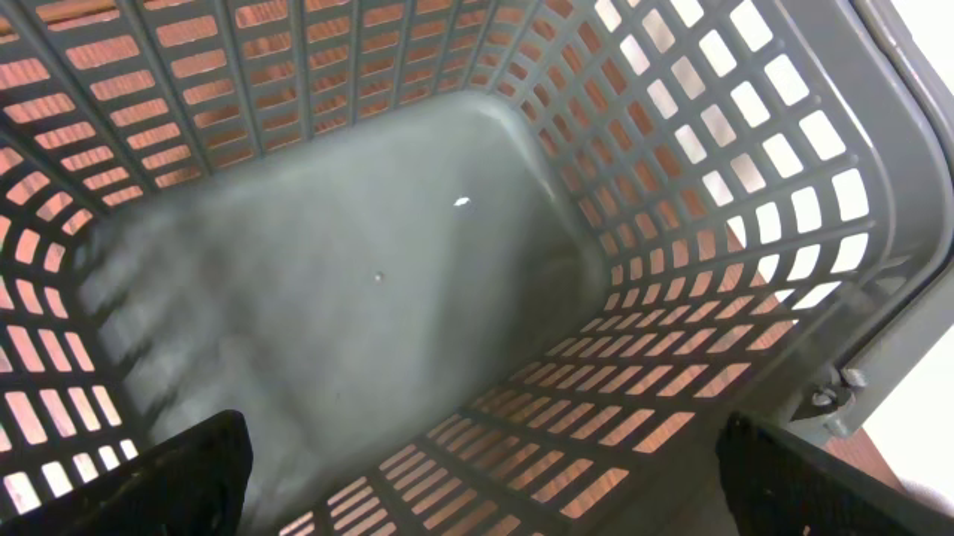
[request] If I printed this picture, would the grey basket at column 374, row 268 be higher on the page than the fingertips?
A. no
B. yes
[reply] B
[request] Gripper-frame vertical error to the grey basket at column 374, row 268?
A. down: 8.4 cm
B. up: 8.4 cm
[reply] A
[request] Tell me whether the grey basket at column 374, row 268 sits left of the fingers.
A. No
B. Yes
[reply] B
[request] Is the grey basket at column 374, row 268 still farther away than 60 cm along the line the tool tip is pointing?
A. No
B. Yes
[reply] A
